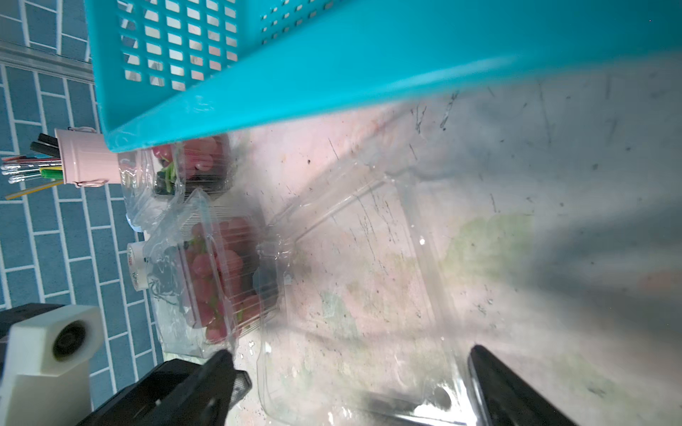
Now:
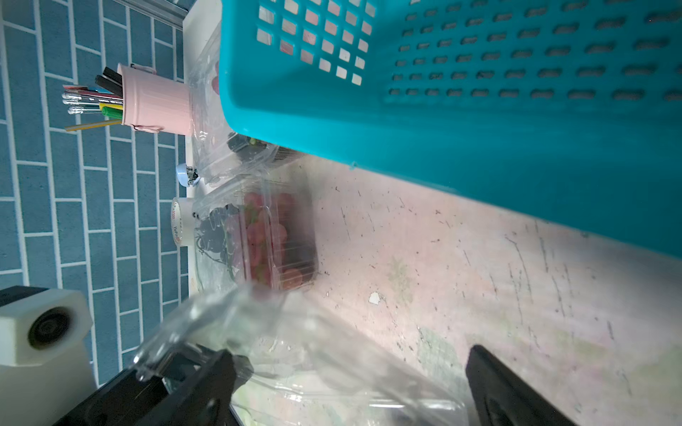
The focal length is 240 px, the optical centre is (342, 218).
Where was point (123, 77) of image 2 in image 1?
[58, 140]
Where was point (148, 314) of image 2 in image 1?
[120, 371]
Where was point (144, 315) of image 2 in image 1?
[116, 372]
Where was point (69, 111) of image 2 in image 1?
[10, 181]
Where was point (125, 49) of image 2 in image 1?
[66, 116]
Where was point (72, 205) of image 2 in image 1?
[24, 272]
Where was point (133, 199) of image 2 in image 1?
[90, 256]
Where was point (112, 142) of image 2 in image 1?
[61, 204]
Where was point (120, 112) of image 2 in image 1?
[60, 172]
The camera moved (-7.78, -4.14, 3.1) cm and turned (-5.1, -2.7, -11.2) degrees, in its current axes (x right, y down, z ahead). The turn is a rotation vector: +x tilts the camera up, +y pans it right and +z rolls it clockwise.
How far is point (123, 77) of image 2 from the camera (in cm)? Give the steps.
Match in image 1: (58, 140)
Lens distortion: small, but non-square pixels can throw off triangulation
Estimated depth ≈ 38.3 cm
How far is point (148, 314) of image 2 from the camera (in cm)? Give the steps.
Match in image 1: (120, 371)
Lens distortion: small, but non-square pixels can throw off triangulation
Estimated depth ≈ 60.6 cm
